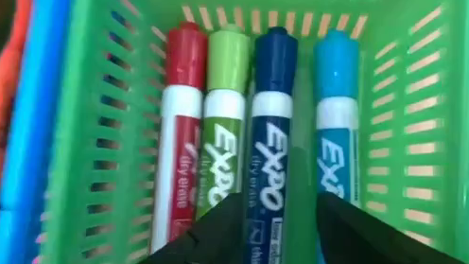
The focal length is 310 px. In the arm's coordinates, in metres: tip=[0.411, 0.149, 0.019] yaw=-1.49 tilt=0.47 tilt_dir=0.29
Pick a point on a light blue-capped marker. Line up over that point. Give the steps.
Light blue-capped marker: at (335, 114)
Spot straight below the gripper: (283, 206)
Gap right in the image ~ 0.021 m
Gap up in the image ~ 0.035 m
Image right, in the arm's axes = (cos(yaw), sin(yaw)) = (cos(-1.49), sin(-1.49)) = (0.081, -0.997)
Image up, in the arm's axes = (-sin(yaw), cos(yaw)) = (0.997, 0.081)
Move = gap right * image right + gap up * image up = 0.021 * (0.081, -0.997) + 0.035 * (0.997, 0.081) = (0.037, -0.018) m
Goal = tip + move = (0.411, 0.149) + (0.037, -0.018) = (0.448, 0.131) m
Length of the move = sqrt(0.037**2 + (-0.018)**2) = 0.041 m
Lined up already (within 0.02 m)? 0.041 >= 0.02, so no
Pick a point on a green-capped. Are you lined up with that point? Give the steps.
Green-capped: at (225, 114)
Spot straight below the gripper: (283, 206)
Gap right in the image ~ -0.022 m
Gap up in the image ~ 0.036 m
Image right, in the arm's axes = (cos(yaw), sin(yaw)) = (cos(-1.49), sin(-1.49)) = (0.081, -0.997)
Image up, in the arm's axes = (-sin(yaw), cos(yaw)) = (0.997, 0.081)
Move = gap right * image right + gap up * image up = -0.022 * (0.081, -0.997) + 0.036 * (0.997, 0.081) = (0.034, 0.025) m
Goal = tip + move = (0.411, 0.149) + (0.034, 0.025) = (0.445, 0.174) m
Length of the move = sqrt(0.034**2 + 0.025**2) = 0.042 m
Lined up (within 0.02 m)? 0.042 >= 0.02, so no
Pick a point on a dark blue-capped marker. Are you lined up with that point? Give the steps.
Dark blue-capped marker: at (269, 143)
Spot straight below the gripper: (283, 206)
Gap right in the image ~ -0.004 m
Gap up in the image ~ 0.023 m
Image right, in the arm's axes = (cos(yaw), sin(yaw)) = (cos(-1.49), sin(-1.49)) = (0.081, -0.997)
Image up, in the arm's axes = (-sin(yaw), cos(yaw)) = (0.997, 0.081)
Move = gap right * image right + gap up * image up = -0.004 * (0.081, -0.997) + 0.023 * (0.997, 0.081) = (0.023, 0.006) m
Goal = tip + move = (0.411, 0.149) + (0.023, 0.006) = (0.434, 0.155) m
Length of the move = sqrt(0.023**2 + 0.006**2) = 0.024 m
Lined up (within 0.02 m)? 0.024 >= 0.02, so no
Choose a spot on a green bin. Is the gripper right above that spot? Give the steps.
Green bin: at (424, 123)
Spot straight below the gripper: (283, 206)
Gap right in the image ~ 0.044 m
Gap up in the image ~ 0.027 m
Image right, in the arm's axes = (cos(yaw), sin(yaw)) = (cos(-1.49), sin(-1.49)) = (0.081, -0.997)
Image up, in the arm's axes = (-sin(yaw), cos(yaw)) = (0.997, 0.081)
Move = gap right * image right + gap up * image up = 0.044 * (0.081, -0.997) + 0.027 * (0.997, 0.081) = (0.030, -0.042) m
Goal = tip + move = (0.411, 0.149) + (0.030, -0.042) = (0.441, 0.107) m
Length of the move = sqrt(0.030**2 + (-0.042)**2) = 0.052 m
Lined up (within 0.02 m)? 0.052 >= 0.02, so no
